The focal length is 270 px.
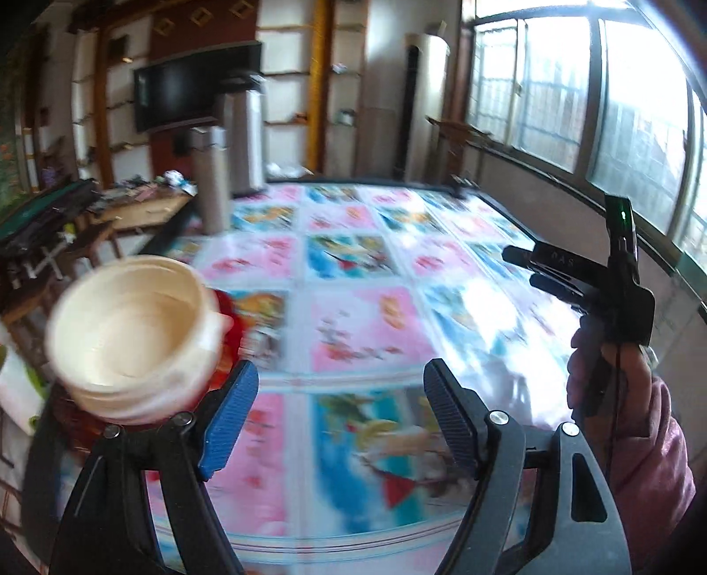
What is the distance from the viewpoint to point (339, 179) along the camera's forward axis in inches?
28.35

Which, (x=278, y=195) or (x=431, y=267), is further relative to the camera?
(x=278, y=195)

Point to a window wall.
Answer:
[596, 89]

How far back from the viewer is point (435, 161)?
170.8cm

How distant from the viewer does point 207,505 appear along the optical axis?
4.2 cm

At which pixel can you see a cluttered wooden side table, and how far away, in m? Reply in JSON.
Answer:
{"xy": [146, 204], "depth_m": 1.847}

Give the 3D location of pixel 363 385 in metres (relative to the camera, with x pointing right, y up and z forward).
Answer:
(0.021, -0.083, 0.229)

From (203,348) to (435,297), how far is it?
0.277 meters

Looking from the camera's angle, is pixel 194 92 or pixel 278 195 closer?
pixel 278 195

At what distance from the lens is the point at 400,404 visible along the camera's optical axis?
0.215 metres

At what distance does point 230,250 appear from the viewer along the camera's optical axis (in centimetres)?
39.5

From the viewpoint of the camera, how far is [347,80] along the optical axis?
180.6 centimetres

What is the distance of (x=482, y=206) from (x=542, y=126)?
4.293 ft

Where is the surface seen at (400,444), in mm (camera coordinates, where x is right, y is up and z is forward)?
(47, -120, 185)

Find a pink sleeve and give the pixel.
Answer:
[640,442]

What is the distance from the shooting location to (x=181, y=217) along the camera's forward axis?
0.492 m

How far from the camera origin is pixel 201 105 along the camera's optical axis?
5.597ft

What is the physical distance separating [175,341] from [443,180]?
1894 mm

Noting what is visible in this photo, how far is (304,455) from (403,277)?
26.0 centimetres

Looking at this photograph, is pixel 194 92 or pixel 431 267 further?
pixel 194 92
